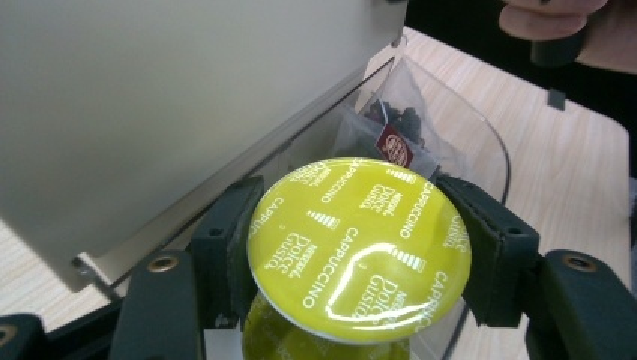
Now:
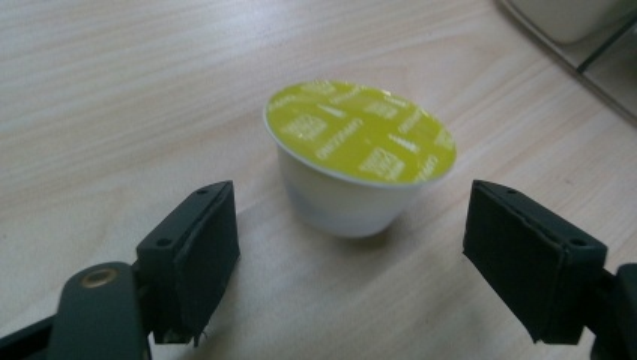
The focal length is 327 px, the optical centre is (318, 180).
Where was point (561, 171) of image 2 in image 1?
out of view
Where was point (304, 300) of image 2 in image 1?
out of view
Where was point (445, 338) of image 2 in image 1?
out of view
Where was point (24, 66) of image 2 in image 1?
out of view
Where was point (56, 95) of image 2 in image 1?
out of view
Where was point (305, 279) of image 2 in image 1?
out of view
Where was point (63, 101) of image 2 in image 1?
out of view
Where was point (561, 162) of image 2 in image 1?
out of view
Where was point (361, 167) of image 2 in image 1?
moved
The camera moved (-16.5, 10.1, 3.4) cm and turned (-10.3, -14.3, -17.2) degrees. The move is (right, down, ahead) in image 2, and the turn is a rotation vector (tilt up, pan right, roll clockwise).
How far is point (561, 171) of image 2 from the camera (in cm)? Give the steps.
Same point in image 1: out of view, so can't triangulate
Depth ≈ 13.5 cm
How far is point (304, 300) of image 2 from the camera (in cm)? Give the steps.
Same point in image 1: out of view, so can't triangulate
Depth ≈ 10.3 cm
